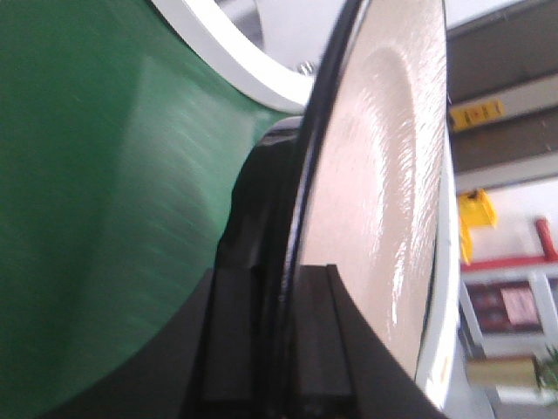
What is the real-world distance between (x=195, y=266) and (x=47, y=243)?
13.1cm

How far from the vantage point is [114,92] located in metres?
0.36

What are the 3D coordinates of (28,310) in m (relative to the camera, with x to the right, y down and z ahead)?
(-0.144, 0.072, 0.260)

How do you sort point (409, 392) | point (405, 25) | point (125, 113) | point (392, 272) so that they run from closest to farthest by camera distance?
point (409, 392), point (405, 25), point (392, 272), point (125, 113)

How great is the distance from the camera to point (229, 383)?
75 millimetres

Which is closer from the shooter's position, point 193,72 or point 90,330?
point 90,330

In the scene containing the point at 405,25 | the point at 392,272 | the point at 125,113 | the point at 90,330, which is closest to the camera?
the point at 405,25

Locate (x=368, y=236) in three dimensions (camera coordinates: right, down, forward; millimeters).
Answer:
(49, 22, 209)

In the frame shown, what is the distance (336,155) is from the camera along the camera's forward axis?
0.17 meters

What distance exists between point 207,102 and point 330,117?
37.5cm

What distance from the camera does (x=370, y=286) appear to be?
21.7 cm

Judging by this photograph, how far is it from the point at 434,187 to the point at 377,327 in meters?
0.09

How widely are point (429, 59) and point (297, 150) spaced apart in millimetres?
148

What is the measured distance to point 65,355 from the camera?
276 millimetres

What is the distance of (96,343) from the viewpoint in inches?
11.53

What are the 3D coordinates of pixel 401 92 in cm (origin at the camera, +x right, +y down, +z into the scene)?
(6.2, -4.5, 19.9)

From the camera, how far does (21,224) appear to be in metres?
0.27

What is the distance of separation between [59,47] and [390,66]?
25.9 cm

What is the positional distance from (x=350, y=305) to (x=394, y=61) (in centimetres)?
12.7

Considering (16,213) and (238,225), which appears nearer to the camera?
(238,225)

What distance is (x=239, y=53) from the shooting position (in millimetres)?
462

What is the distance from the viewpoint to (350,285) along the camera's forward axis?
0.20 m

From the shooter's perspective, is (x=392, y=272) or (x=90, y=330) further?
(x=90, y=330)
